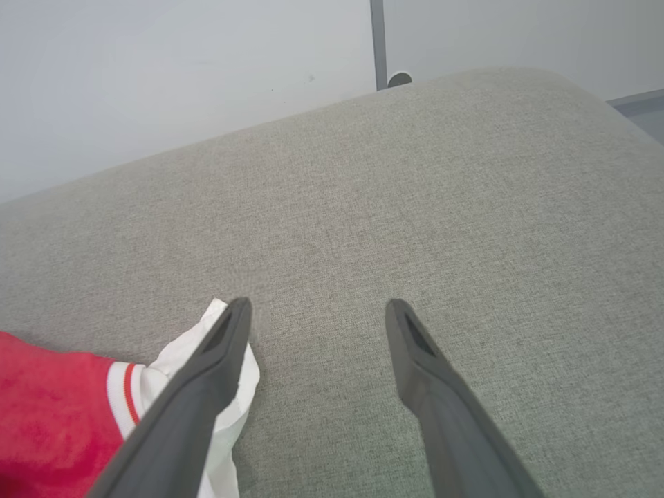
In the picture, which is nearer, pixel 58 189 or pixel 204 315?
pixel 204 315

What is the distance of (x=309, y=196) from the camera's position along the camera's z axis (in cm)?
28.2

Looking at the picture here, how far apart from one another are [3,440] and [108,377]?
72 mm

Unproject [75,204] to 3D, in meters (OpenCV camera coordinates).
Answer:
(-0.267, -0.047, 0.343)

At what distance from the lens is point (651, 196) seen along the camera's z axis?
0.25 m

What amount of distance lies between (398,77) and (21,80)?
1.954 feet

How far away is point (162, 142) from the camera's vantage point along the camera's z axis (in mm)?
561

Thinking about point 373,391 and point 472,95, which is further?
point 472,95

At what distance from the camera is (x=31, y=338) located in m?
0.24

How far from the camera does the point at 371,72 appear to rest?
55.2 centimetres

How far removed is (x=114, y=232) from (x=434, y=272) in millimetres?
267

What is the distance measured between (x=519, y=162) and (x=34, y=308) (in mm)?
400

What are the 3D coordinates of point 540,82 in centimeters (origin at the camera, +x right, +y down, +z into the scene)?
(22.0, -17.6, 36.9)

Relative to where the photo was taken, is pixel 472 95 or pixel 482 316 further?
pixel 472 95

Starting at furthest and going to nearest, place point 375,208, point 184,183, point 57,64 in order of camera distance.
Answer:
1. point 57,64
2. point 184,183
3. point 375,208

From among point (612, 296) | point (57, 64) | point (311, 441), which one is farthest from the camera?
point (57, 64)

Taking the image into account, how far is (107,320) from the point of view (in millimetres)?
235

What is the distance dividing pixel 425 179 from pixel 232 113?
399 mm

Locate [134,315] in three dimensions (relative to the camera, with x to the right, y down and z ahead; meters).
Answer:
(-0.138, 0.046, 0.234)

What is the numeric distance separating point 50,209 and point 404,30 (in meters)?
0.58

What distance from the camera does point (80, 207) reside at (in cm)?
33.6

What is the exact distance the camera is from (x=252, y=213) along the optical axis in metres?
0.28

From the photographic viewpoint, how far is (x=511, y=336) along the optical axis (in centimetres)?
19.3
